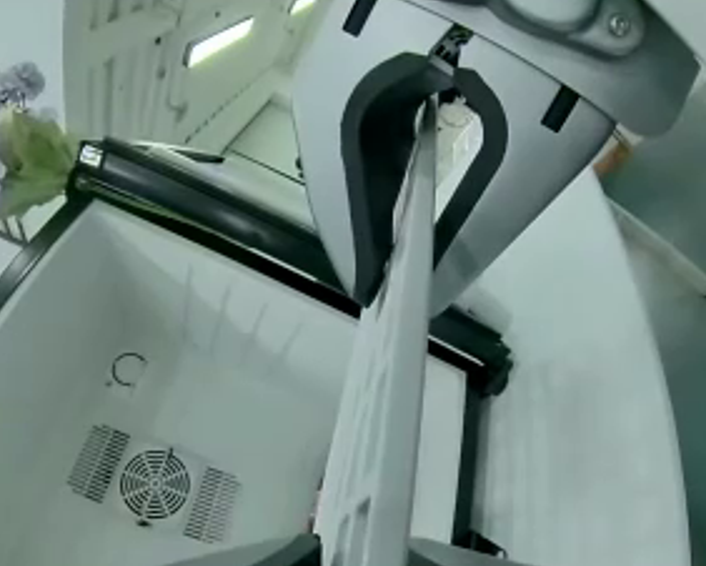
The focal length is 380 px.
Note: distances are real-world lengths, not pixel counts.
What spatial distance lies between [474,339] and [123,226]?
35.7cm

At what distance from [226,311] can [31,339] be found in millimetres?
188

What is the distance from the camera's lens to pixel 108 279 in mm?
372

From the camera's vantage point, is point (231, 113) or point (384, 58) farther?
point (231, 113)

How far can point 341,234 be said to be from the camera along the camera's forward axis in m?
0.139

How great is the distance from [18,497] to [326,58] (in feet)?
1.588

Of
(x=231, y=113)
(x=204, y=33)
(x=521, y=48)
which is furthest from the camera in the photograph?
(x=231, y=113)

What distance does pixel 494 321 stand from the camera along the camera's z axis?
407mm

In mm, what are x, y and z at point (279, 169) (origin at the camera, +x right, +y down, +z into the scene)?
(-889, -1405, 4600)

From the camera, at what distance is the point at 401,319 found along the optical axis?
11.4cm

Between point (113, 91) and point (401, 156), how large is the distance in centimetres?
290.3

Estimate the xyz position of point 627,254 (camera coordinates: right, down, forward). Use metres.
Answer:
(0.268, -0.038, 0.330)

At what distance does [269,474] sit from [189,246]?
29.6 cm

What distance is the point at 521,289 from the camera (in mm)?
437

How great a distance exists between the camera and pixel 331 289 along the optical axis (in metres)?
0.363

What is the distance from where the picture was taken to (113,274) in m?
0.372

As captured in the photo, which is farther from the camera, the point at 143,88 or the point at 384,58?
the point at 143,88

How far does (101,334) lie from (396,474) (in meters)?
0.459

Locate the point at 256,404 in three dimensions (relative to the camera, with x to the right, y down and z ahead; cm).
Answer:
(-12.9, 15.9, 47.2)

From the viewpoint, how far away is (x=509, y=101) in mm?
103

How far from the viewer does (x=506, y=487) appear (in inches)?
11.59

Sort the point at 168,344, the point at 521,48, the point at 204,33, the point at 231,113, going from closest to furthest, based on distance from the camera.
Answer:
the point at 521,48 → the point at 168,344 → the point at 204,33 → the point at 231,113

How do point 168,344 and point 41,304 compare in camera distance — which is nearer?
point 41,304
